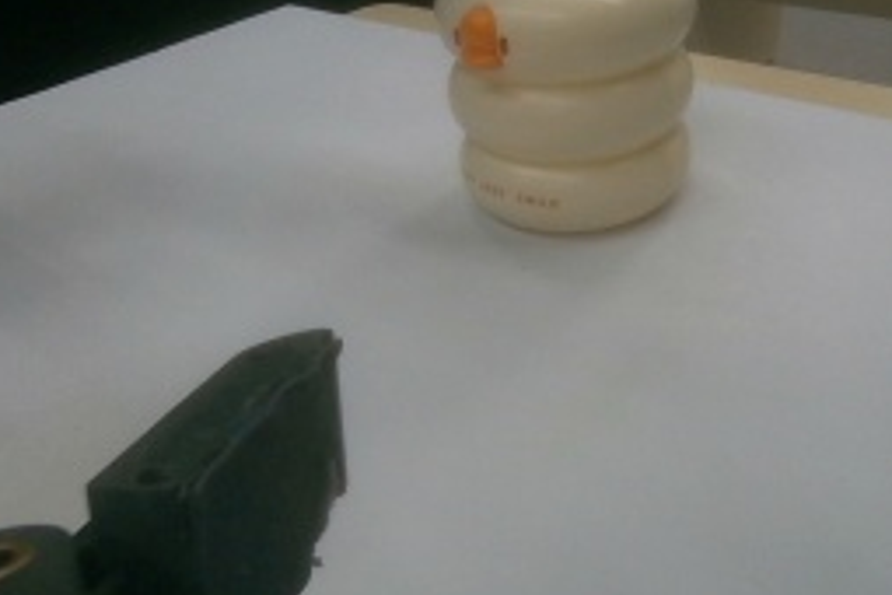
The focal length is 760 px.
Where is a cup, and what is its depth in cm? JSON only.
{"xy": [571, 75], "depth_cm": 27.9}
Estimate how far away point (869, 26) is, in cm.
161.3
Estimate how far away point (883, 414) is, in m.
0.236
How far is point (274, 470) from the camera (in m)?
0.074
